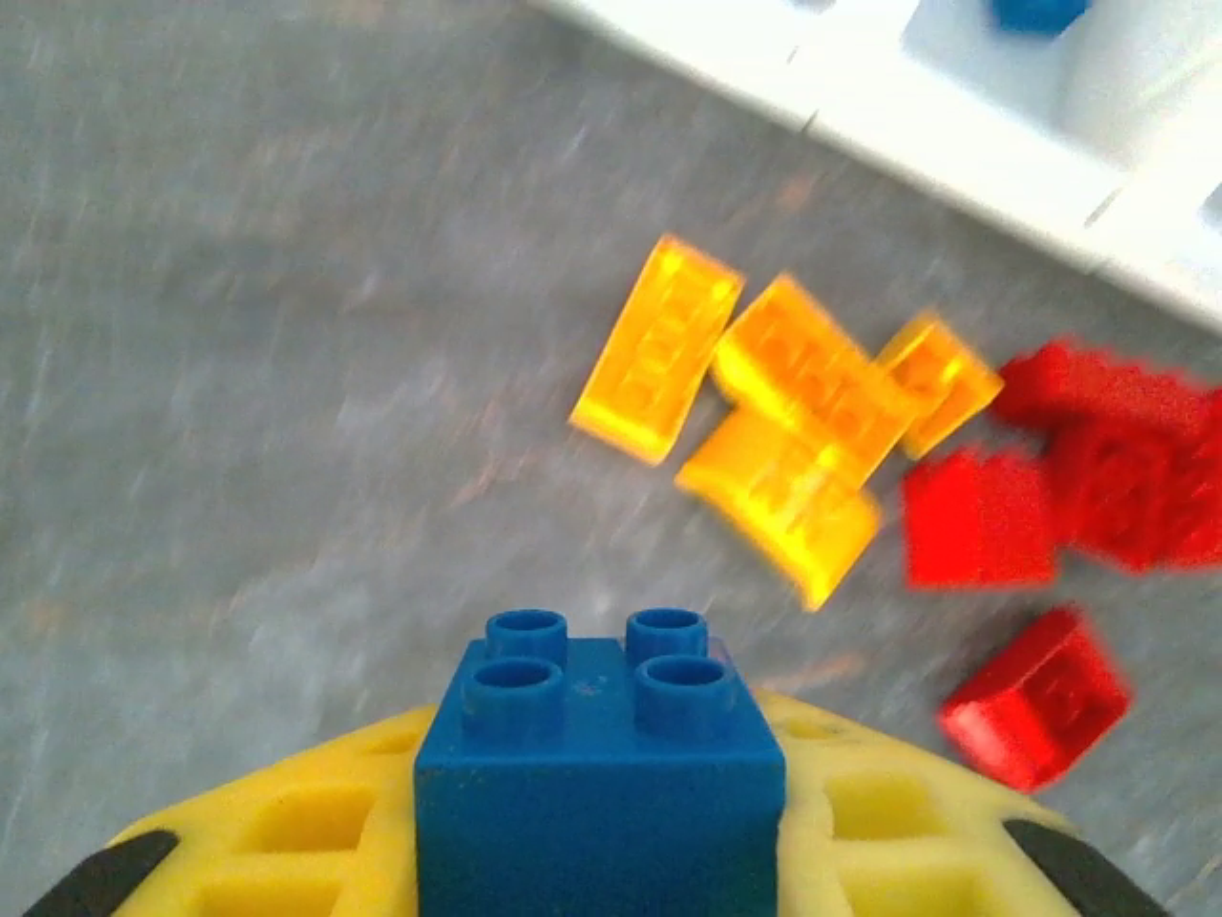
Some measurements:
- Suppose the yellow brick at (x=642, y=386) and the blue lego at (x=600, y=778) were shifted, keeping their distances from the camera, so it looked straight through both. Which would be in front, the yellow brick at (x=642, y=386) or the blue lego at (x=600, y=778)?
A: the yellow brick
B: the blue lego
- B
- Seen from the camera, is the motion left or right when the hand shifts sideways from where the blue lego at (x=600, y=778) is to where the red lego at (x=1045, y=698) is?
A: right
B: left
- A
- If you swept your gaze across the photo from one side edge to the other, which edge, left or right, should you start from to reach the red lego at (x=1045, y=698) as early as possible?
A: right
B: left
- A
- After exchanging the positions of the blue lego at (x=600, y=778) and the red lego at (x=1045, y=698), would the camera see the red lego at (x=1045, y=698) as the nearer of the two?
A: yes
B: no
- A
